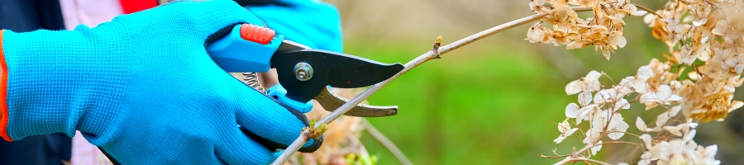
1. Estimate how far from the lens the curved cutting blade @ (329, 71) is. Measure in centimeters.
about 55.6cm
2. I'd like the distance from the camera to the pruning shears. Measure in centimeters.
about 55.6cm
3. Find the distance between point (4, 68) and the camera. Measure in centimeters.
about 51.5cm
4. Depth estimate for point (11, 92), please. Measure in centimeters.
about 51.5cm
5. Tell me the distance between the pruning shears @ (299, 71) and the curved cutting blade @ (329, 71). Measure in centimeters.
about 2.0cm
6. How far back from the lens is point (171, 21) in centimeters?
about 54.9cm
